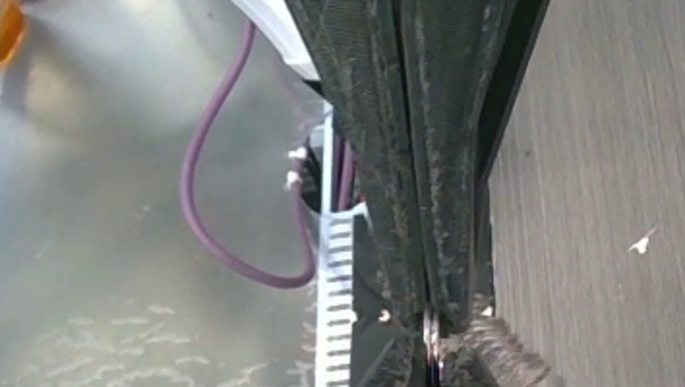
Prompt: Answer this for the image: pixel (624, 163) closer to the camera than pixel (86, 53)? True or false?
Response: true

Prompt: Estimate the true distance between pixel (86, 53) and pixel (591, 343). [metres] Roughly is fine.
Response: They're about 0.54 m apart.

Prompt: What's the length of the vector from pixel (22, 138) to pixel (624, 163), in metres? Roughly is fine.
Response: That's roughly 0.54 m.

